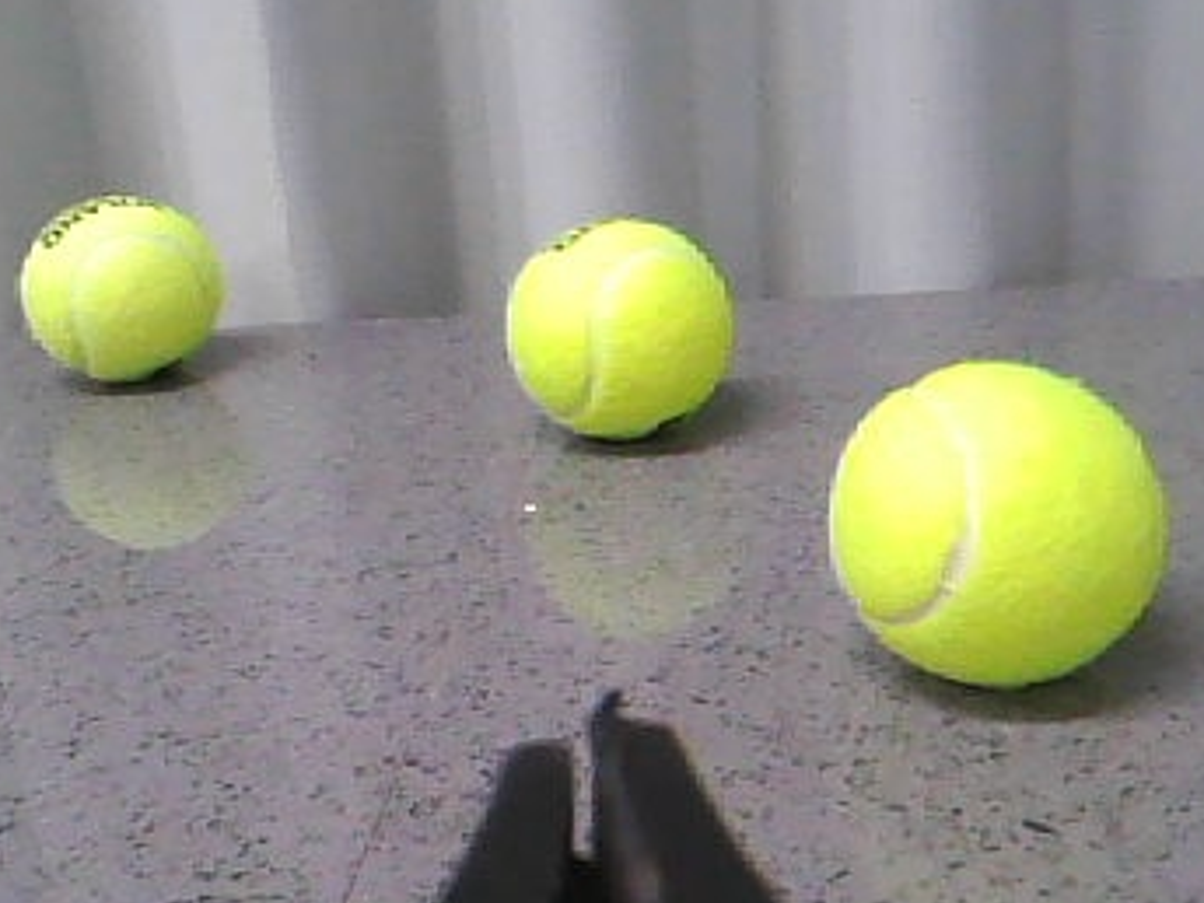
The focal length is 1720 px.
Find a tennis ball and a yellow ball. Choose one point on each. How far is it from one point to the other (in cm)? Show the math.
Tennis ball: at (999, 498), depth ≈ 33.4 cm
Yellow ball: at (120, 274), depth ≈ 59.8 cm
Difference in the image plane ≈ 24.5 cm
Depth difference = 59.8 − 33.4 = 26.4 cm
Total distance = √(difference in the image plane² + depth difference²) = √(24.5² + 26.4²) = 36.0 cm
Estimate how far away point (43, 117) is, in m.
0.695
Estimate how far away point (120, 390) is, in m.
0.629
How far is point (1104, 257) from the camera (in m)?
0.684
